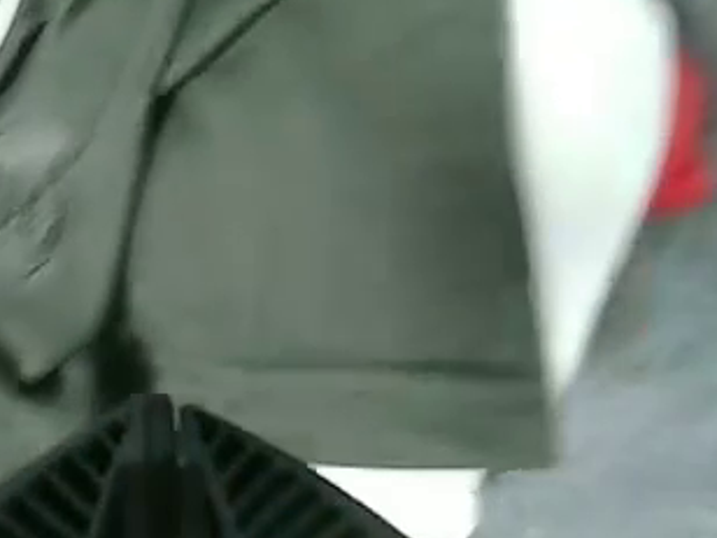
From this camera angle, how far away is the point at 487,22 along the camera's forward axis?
17.4cm

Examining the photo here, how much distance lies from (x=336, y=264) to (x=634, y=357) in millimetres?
74

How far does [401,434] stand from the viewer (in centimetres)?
18.5

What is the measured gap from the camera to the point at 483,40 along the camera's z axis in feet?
0.57

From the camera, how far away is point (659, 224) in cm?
21.8

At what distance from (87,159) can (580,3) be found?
8.8cm

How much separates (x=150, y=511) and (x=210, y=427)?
0.49 inches

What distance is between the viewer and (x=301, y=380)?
0.18 meters

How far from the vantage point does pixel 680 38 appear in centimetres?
21.4

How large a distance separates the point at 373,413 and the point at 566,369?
0.04 m

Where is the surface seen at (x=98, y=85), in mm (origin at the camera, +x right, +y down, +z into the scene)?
(-45, -32, 180)

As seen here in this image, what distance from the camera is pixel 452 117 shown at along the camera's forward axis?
6.91 inches

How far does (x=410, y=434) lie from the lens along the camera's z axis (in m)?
0.18

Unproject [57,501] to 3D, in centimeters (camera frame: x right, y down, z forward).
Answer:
(-3.1, 2.4, 10.7)

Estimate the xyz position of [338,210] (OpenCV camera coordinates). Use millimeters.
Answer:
(-3, -10, 177)

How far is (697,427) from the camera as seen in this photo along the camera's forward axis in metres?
0.22

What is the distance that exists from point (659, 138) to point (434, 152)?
0.138ft
